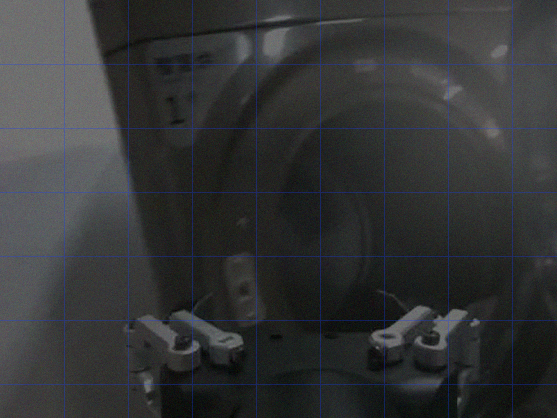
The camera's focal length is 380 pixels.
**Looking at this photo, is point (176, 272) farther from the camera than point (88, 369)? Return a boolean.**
False

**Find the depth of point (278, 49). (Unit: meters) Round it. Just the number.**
0.46

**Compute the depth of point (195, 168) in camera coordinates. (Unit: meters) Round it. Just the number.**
0.42

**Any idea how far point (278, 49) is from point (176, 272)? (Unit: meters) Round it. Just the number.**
0.29

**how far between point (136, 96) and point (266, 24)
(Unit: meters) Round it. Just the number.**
0.18

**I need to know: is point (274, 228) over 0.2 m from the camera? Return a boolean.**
True

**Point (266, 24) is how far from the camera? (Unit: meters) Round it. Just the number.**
0.45

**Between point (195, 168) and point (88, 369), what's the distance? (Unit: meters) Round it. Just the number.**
0.86

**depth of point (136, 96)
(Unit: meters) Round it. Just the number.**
0.42

